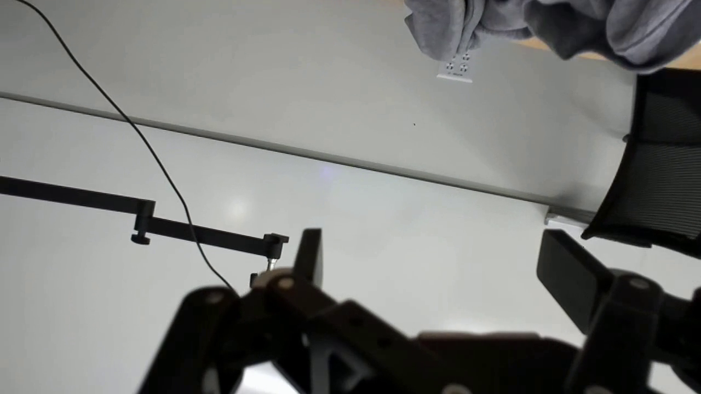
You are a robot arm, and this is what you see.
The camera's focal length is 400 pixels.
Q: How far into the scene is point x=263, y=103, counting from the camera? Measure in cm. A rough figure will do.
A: ~143 cm.
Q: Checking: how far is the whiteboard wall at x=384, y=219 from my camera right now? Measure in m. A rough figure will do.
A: ~1.42 m.
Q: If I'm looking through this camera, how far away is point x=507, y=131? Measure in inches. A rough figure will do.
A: ~53 in.
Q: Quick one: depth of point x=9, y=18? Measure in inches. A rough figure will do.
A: ~59 in.
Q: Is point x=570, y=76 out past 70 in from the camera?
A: Nope.
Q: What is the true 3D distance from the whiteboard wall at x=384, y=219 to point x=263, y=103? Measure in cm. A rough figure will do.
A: ~60 cm.
